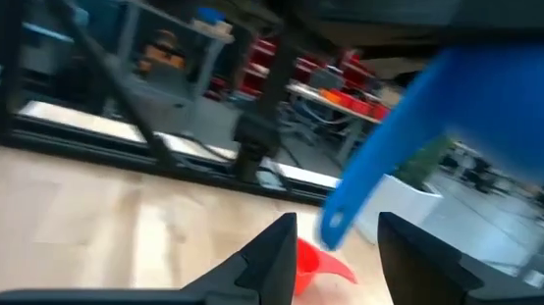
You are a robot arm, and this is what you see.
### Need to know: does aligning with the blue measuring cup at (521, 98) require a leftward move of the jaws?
No

